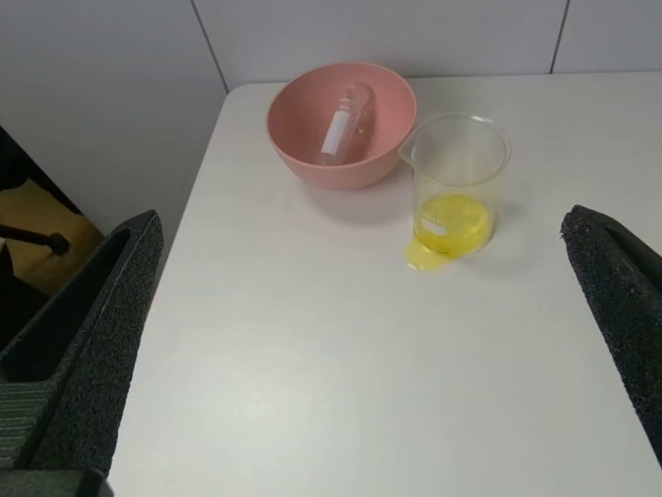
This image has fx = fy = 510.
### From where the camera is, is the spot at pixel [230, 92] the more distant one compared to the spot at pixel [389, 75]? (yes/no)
Yes.

